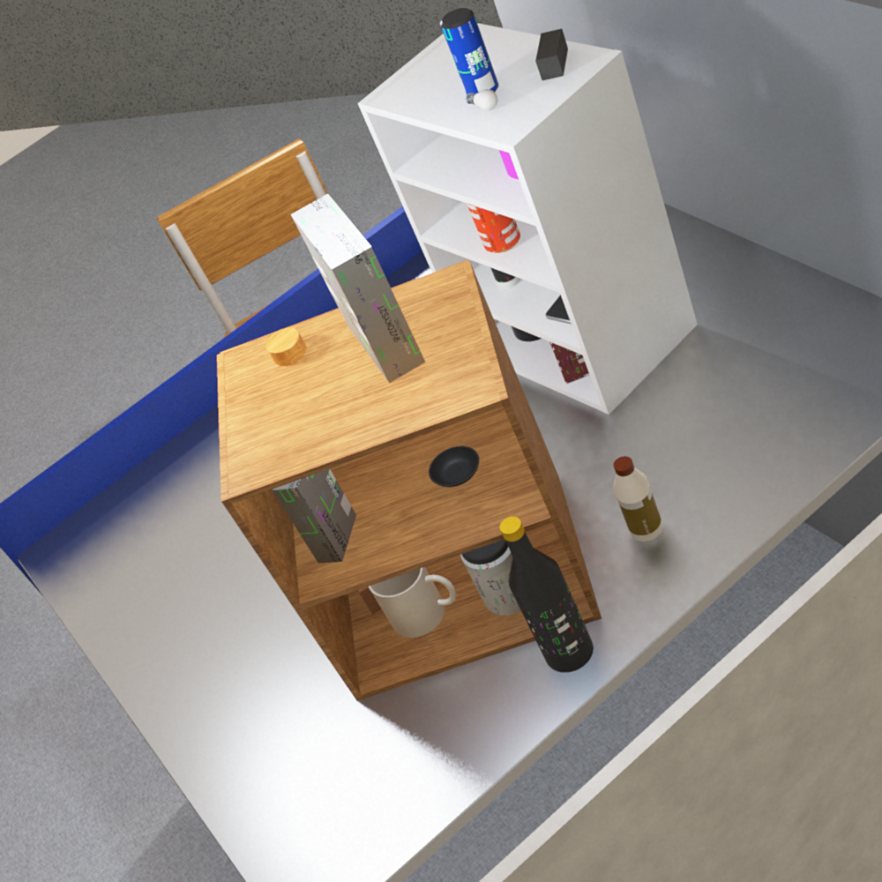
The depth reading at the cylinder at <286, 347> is 192 cm.
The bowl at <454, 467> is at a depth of 202 cm.
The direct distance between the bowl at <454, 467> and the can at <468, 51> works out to 63 cm.
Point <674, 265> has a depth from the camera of 233 cm.
